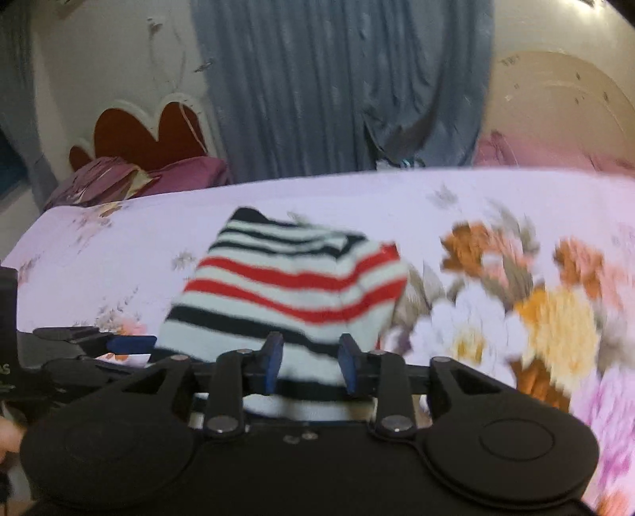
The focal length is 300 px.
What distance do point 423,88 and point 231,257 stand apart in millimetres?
1195

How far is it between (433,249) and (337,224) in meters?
0.14

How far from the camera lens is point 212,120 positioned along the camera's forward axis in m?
1.44

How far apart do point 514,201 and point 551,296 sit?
0.656 ft

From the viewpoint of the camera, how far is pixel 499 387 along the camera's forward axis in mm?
66

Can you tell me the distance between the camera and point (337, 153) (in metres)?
1.45

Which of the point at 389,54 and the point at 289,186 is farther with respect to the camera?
the point at 389,54

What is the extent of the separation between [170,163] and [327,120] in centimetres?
101.1

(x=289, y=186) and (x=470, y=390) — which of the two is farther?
(x=289, y=186)

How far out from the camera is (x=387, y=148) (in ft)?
4.30

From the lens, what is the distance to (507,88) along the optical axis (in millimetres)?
1038

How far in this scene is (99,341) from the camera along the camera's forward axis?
20.3 centimetres

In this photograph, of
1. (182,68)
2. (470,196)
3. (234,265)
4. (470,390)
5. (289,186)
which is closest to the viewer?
(470,390)

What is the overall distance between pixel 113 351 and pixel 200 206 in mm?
371

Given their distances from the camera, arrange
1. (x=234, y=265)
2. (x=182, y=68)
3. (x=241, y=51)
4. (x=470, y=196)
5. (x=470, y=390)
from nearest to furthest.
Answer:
(x=470, y=390)
(x=234, y=265)
(x=470, y=196)
(x=241, y=51)
(x=182, y=68)

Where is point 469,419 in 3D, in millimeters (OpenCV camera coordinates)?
(35, 34, 53)

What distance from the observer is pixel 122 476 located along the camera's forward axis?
34mm

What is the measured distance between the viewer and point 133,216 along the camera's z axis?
55.7cm

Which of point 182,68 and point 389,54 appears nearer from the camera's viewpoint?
point 389,54

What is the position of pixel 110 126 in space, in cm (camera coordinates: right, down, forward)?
(-136.1, -96.4, 147.4)

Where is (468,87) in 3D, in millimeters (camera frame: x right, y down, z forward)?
(709, -828, 1012)

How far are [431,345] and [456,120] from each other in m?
1.28

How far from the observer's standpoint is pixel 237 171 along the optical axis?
5.246 ft
